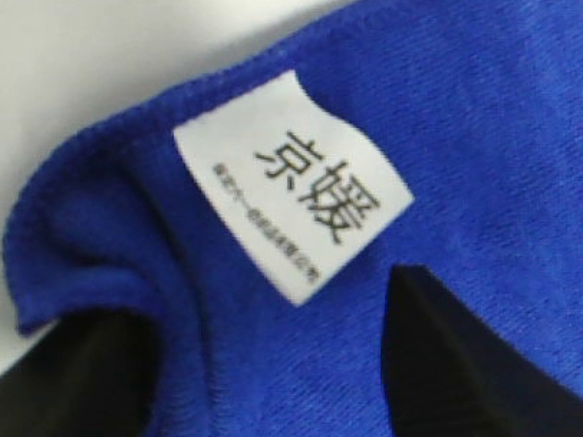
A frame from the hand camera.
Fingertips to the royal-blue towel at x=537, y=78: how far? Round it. 3 inches, roughly.
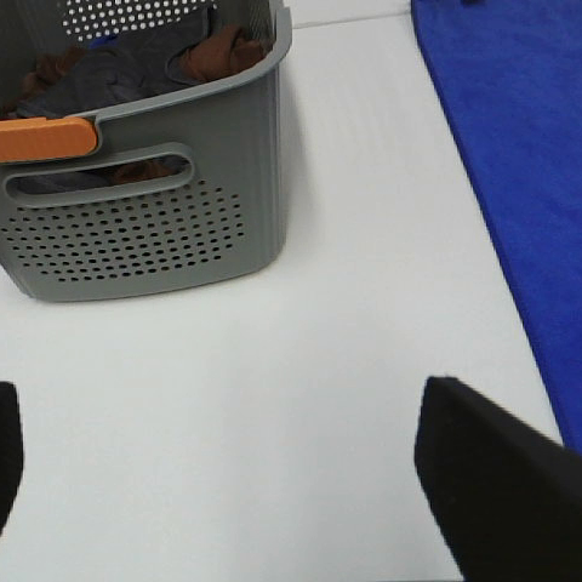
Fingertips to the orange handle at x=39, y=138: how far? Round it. 10 inches, roughly.
